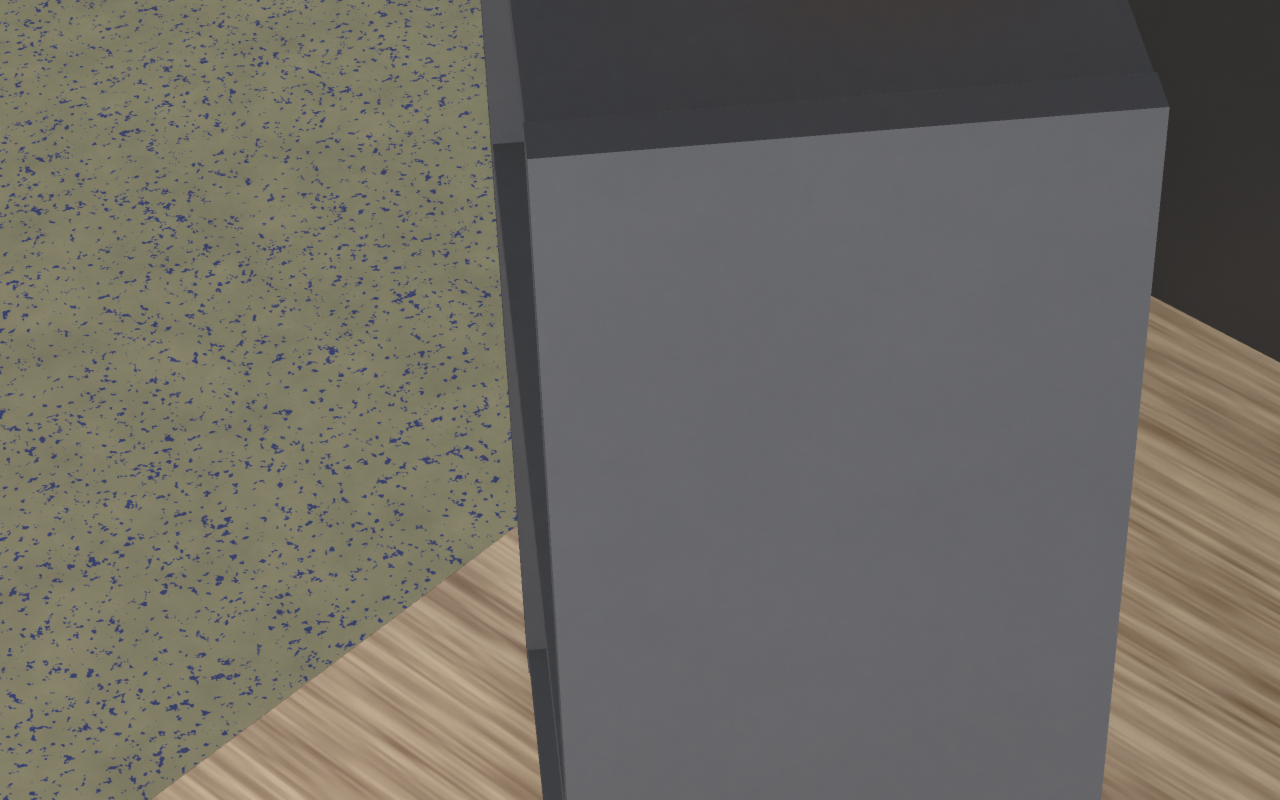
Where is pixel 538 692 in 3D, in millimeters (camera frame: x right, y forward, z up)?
(-42, 1376, -121)

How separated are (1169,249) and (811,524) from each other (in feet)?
2.375

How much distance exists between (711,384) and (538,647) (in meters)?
0.580

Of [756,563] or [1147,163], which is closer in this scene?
[1147,163]

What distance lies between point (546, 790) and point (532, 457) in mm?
281

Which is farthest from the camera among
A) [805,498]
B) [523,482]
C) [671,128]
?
[523,482]

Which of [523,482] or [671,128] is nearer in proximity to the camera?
[671,128]

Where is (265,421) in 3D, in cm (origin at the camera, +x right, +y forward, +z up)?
(-32.2, 287.1, -1.9)

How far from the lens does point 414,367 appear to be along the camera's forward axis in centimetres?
291.9

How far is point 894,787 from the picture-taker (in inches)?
36.80

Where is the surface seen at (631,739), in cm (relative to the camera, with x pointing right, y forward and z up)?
(-0.2, 91.1, -9.3)

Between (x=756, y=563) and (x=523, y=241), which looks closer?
(x=756, y=563)

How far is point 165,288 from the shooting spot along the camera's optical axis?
3.009 metres

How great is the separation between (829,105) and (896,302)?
56 mm

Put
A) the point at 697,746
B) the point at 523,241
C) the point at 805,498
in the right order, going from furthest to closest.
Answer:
the point at 523,241 > the point at 697,746 > the point at 805,498

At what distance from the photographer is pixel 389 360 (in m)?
2.927

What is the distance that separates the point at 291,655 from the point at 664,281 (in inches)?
74.58

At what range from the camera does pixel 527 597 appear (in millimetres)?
1374

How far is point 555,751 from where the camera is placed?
4.435ft

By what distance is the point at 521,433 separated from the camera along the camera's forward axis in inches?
51.71

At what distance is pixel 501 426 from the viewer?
2.859 meters

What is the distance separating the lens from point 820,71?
31.45 inches

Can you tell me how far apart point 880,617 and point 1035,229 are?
0.134 meters
